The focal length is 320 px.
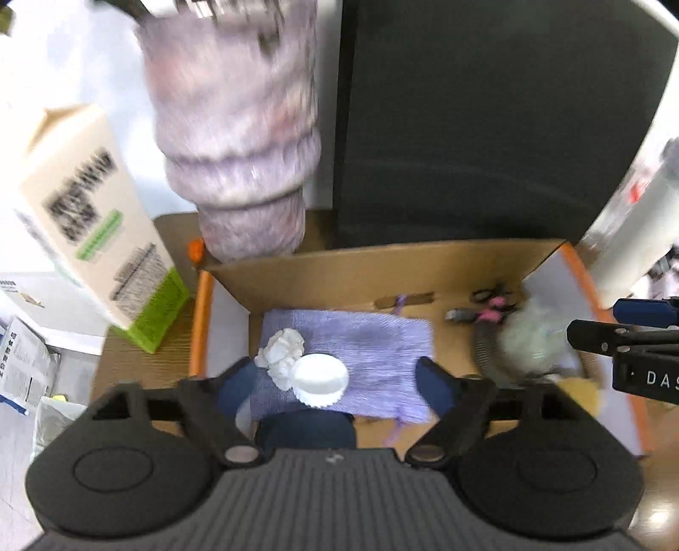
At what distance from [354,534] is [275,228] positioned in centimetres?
25.1

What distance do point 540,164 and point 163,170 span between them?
0.375 meters

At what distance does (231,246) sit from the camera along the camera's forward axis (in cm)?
27.0

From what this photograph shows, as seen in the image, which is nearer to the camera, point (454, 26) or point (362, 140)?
point (454, 26)

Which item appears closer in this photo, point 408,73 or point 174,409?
point 174,409

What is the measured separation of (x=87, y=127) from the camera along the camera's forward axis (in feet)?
0.378

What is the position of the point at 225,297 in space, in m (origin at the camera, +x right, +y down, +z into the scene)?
(-0.081, 0.011, 0.223)

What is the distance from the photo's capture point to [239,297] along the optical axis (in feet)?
0.797

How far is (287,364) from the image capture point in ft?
0.702

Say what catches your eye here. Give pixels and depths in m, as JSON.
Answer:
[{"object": "open cardboard box", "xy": [382, 266], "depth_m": 0.239}, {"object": "crumpled white paper", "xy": [282, 349], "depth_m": 0.218}, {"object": "white lid", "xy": [320, 379], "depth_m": 0.205}, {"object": "purple cloth", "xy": [365, 343], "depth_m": 0.239}, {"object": "milk carton", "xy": [93, 229], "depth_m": 0.147}, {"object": "black paper bag", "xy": [487, 126], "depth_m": 0.179}]

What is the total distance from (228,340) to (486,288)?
24.0cm

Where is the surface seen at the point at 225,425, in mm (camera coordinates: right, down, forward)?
(-27, 35, 70)

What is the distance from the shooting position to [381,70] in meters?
0.153

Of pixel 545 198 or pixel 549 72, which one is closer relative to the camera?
pixel 549 72

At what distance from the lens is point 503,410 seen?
8.2 centimetres

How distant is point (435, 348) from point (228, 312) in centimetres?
17.0

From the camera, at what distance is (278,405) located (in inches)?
7.95

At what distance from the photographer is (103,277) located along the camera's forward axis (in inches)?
6.55
